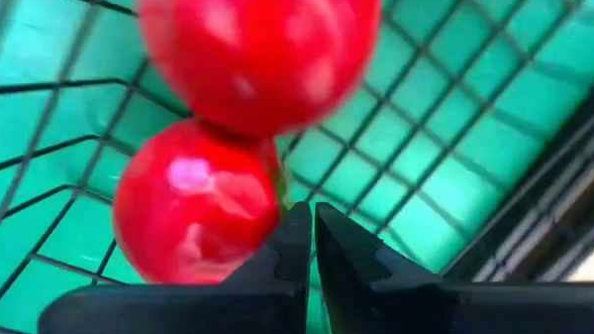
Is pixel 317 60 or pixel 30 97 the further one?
pixel 30 97

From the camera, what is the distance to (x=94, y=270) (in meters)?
0.177

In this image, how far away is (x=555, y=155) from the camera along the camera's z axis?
0.197 metres

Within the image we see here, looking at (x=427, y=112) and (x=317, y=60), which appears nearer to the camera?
(x=317, y=60)

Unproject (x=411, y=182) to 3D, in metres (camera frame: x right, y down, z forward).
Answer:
(0.067, 0.009, 0.190)

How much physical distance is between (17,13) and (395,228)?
21.3 cm

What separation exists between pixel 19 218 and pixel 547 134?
29.5 centimetres

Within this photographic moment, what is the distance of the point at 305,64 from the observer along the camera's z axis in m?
0.089

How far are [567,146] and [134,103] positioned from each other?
24.3cm

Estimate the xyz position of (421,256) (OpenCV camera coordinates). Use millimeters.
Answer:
(83, 59, 216)

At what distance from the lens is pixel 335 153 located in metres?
0.173

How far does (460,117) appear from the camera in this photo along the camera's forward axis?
0.179 meters

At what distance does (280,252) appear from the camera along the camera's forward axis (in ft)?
0.229

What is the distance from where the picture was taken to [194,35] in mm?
86

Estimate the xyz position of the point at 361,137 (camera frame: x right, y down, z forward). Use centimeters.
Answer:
(3.4, -1.6, 17.2)

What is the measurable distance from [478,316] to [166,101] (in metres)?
0.145

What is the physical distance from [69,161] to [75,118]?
0.86 inches

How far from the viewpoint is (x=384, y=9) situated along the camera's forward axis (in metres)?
0.148

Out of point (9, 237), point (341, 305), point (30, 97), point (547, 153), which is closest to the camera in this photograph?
point (341, 305)

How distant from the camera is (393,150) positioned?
17.9 centimetres

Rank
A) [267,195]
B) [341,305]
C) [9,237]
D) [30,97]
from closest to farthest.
[341,305] < [267,195] < [30,97] < [9,237]

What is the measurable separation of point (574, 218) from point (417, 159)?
0.412ft

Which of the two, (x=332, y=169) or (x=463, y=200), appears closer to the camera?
(x=332, y=169)
